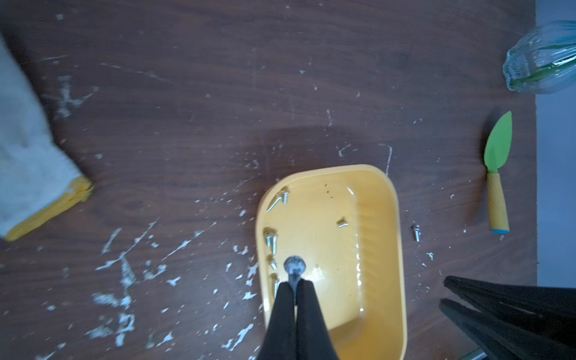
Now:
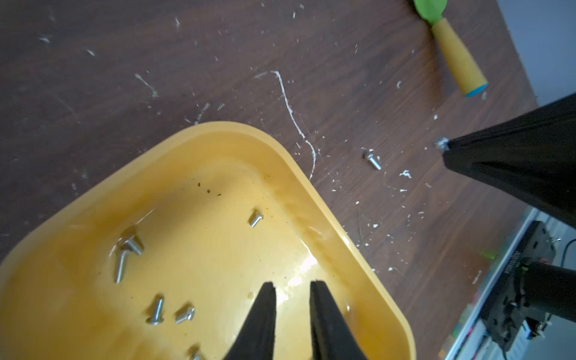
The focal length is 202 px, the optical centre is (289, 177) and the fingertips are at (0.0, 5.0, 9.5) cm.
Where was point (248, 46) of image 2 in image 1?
[384, 125]
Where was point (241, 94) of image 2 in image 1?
[368, 149]
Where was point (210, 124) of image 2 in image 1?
[371, 167]
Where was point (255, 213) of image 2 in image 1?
[343, 220]
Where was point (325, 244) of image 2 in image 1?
[374, 264]
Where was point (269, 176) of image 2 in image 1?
[364, 205]
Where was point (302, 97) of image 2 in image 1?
[397, 170]
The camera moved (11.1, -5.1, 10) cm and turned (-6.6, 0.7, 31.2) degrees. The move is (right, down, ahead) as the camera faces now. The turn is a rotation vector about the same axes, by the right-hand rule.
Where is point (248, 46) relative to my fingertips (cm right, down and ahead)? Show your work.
Same point in image 1: (384, 125)
Lens distortion: small
Without the rotation = (384, 125) rotated by (6.6, -0.7, -31.2) degrees = (337, 57)
Shift in x = 337 - 248 = 89 px
Pixels from centre = 337 - 289 = 48 px
Depth = (focal length * move right - pixels from centre * move ahead) / shift = (202 * 11.1 - 48 * 10) / 89 = (2242.2 - 480) / 89 = 1762.2 / 89 = 19.8 cm
Right of the camera: about -4.1 cm
Down from the camera: about -12.1 cm
From the fingertips = (right, down, depth) - fingertips = (-4.1, -12.1, 19.8) - (0.0, 5.0, 9.5) = (-4.1, -17.1, 10.3) cm
Is that point where the fingertips would close? no
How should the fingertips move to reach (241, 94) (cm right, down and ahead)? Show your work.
Same point in image 1: (368, 149)
Lens distortion: small
Without the rotation = (368, 149) rotated by (6.6, -0.7, -31.2) degrees = (335, 88)
Shift in x = 335 - 241 = 94 px
Pixels from centre = 335 - 289 = 46 px
Depth = (focal length * move right - pixels from centre * move ahead) / shift = (202 * 11.1 - 46 * 10) / 94 = (2242.2 - 460) / 94 = 1782.2 / 94 = 19.0 cm
Right of the camera: about -4.5 cm
Down from the camera: about -7.3 cm
From the fingertips = (right, down, depth) - fingertips = (-4.5, -7.3, 19.0) - (0.0, 5.0, 9.5) = (-4.5, -12.3, 9.5) cm
Is that point where the fingertips would close? no
